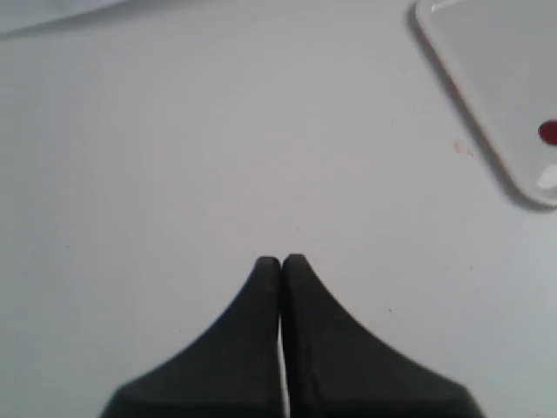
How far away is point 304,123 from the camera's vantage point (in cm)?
45.8

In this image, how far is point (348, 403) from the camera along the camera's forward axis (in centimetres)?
5.1

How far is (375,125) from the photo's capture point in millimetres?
445

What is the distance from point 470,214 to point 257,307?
0.359m

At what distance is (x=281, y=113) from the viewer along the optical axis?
466mm

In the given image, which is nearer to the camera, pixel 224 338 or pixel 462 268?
pixel 224 338

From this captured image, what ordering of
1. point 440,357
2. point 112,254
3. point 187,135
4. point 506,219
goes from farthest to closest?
point 187,135 > point 112,254 > point 506,219 > point 440,357

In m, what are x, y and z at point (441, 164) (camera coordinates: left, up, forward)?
(-0.160, 0.024, 0.420)

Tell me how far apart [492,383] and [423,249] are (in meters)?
0.116

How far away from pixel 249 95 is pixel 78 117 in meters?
0.201

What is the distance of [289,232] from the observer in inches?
16.26

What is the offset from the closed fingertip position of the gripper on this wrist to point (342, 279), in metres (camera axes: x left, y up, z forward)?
(-0.058, -0.050, 0.269)

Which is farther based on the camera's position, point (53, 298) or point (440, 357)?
point (53, 298)

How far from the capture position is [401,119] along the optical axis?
444mm

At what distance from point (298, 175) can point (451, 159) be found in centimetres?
14.9

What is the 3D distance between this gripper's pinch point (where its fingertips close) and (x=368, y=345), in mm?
49

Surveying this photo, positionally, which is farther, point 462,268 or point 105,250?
point 105,250

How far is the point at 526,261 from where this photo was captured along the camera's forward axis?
37.4 centimetres

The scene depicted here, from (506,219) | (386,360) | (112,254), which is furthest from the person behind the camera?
(112,254)

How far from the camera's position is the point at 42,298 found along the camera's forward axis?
0.422 meters

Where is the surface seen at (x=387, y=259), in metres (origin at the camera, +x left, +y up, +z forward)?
(-0.101, -0.063, 0.390)

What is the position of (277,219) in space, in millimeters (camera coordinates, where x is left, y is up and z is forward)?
(0, -30, 420)

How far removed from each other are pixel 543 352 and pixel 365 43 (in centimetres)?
34.5

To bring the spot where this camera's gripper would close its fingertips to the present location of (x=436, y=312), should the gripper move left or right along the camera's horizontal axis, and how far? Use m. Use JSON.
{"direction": "right", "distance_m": 0.134}

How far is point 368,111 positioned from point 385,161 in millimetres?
60

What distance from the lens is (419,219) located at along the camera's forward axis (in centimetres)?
40.1

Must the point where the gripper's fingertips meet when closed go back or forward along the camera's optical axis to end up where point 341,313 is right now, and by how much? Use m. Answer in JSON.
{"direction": "back", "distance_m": 0.034}
